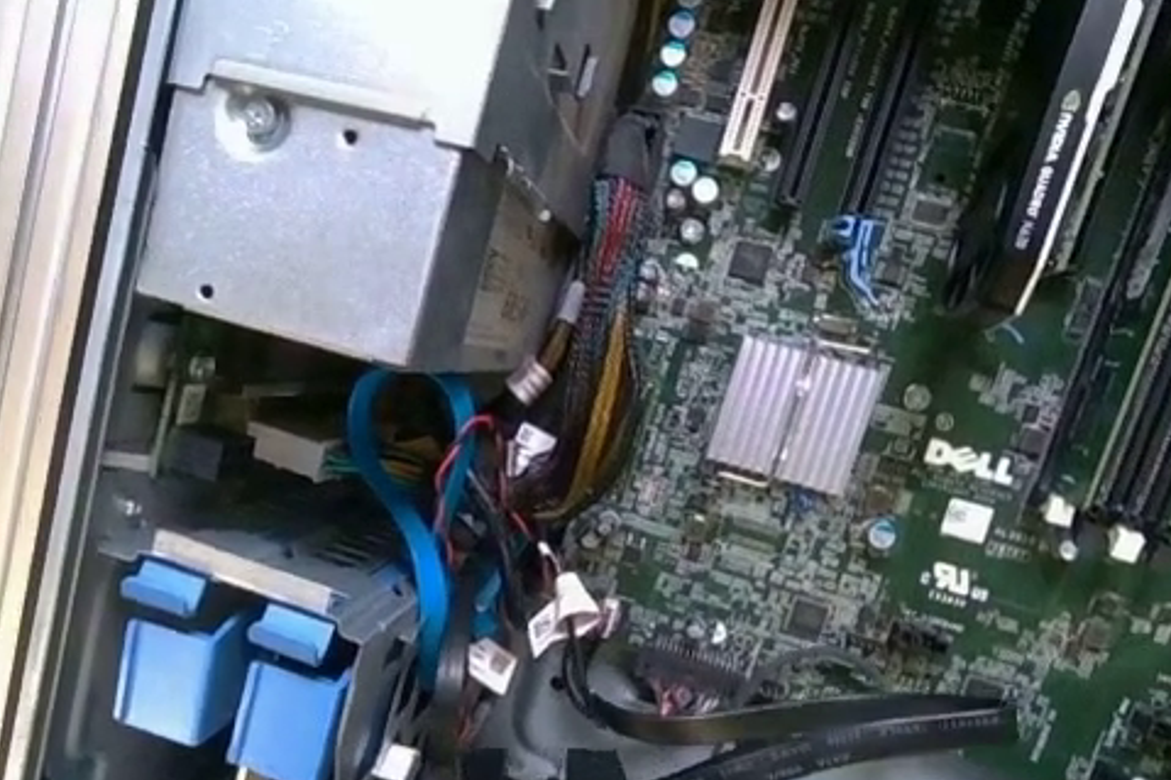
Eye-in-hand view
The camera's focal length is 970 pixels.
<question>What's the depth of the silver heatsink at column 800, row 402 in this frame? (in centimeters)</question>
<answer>30.0 cm</answer>
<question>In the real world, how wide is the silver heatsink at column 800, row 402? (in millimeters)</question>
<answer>43 mm</answer>
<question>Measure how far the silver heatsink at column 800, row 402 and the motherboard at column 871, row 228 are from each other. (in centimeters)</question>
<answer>5.5 cm</answer>
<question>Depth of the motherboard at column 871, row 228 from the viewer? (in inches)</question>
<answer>11.1 in</answer>
